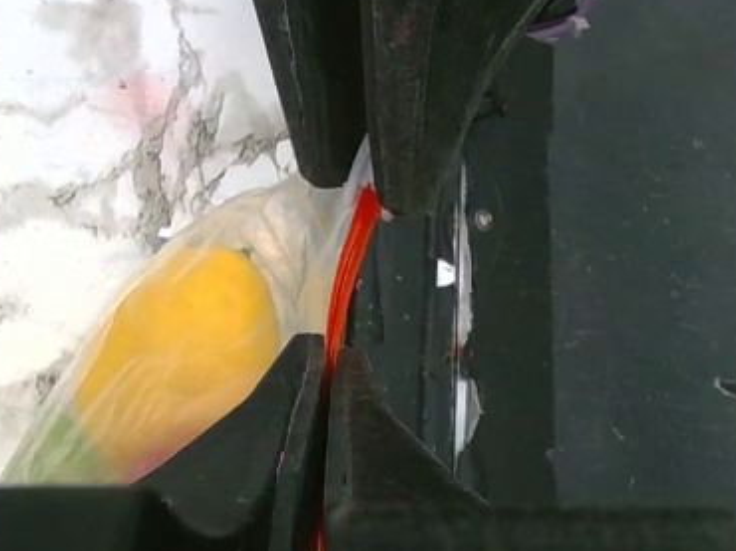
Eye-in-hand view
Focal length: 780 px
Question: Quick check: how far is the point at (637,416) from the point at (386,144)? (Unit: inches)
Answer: roughly 15.7 inches

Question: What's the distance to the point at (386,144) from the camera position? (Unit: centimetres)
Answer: The depth is 11.4 centimetres.

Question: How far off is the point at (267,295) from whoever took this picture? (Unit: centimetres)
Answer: The camera is 26.3 centimetres from the point at (267,295).

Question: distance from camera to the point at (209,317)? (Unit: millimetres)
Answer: Roughly 252 millimetres from the viewpoint.

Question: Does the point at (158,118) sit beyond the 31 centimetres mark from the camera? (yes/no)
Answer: Yes

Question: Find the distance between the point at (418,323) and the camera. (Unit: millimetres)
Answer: Close to 429 millimetres.

